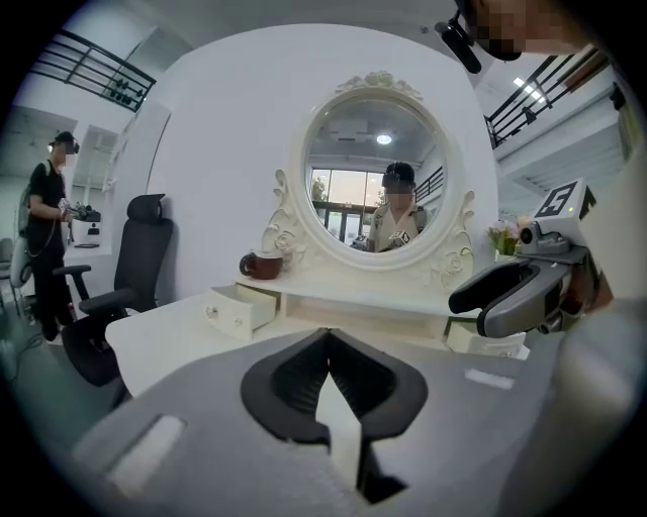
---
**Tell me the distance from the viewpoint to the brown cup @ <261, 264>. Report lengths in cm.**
Looks like 34.9 centimeters.

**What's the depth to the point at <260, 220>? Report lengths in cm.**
Around 47.9 centimeters.

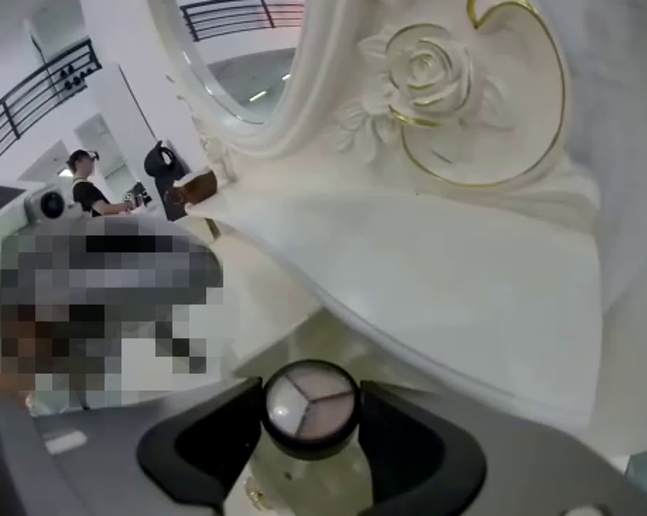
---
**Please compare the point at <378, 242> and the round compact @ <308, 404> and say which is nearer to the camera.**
The round compact @ <308, 404> is closest.

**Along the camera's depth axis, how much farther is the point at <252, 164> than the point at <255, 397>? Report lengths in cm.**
30.4 centimeters, approximately.

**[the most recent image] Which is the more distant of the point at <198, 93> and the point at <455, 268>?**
The point at <198, 93> is deeper.

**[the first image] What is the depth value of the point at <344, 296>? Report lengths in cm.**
Around 33.5 centimeters.

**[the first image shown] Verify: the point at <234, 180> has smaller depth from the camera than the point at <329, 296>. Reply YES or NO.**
NO.

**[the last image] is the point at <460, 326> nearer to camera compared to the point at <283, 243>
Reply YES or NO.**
YES.

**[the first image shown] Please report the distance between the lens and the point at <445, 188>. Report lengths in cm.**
Looks like 37.0 centimeters.

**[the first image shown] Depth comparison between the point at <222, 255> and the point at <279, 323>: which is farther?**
Looks like the point at <222, 255>.

